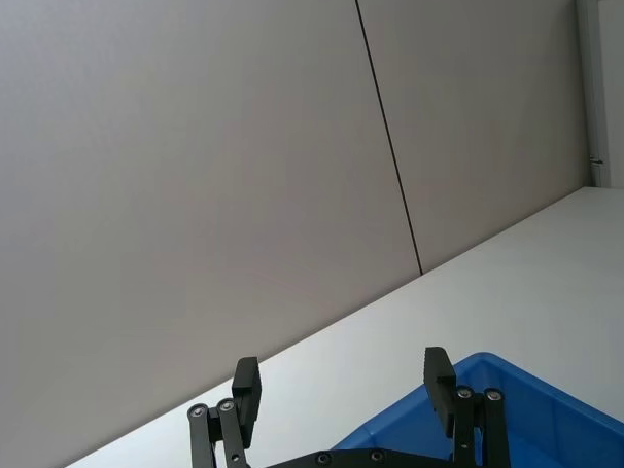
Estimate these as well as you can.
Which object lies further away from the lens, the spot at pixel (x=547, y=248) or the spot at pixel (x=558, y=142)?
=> spot at pixel (x=558, y=142)
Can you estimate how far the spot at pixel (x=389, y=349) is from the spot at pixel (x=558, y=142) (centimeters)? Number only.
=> 52.2
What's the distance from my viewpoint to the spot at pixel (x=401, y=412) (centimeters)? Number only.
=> 30.8
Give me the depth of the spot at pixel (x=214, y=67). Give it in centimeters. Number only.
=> 46.5
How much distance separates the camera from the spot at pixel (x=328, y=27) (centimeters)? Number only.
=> 51.2
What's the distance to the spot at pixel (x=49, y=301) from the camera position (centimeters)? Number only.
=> 43.9
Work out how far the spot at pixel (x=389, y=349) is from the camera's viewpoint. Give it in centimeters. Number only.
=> 49.1
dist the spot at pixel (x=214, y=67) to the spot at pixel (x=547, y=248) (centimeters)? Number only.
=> 53.7
